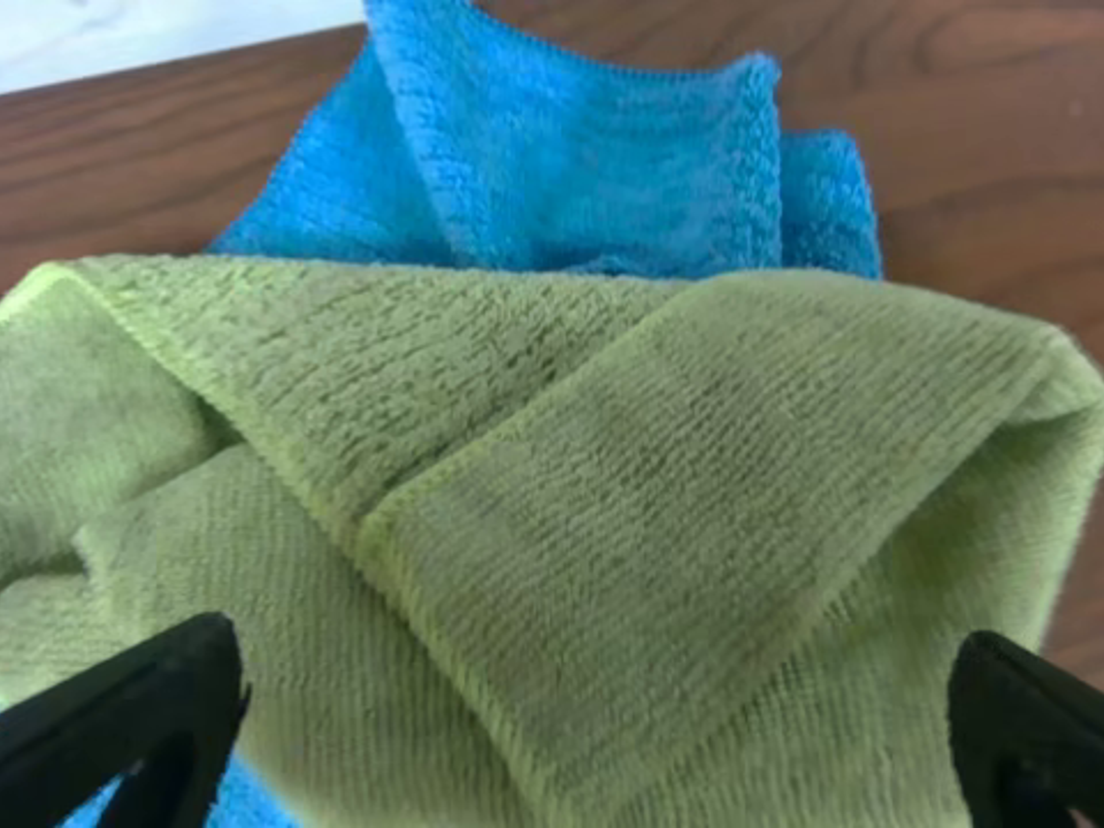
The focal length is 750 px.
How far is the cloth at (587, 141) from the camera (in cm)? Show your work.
True size ≈ 13.6 cm
Endpoints: (305, 125), (858, 157)
Size in the image = √((858 − 305)² + (157 − 125)²) = 554 px
Distance from the camera = focal length × true size ÷ size in the image = 750 × 13.6 ÷ 554 = 18.4 cm
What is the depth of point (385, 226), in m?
0.180
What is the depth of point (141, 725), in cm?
7.6
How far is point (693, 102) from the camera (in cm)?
18.1
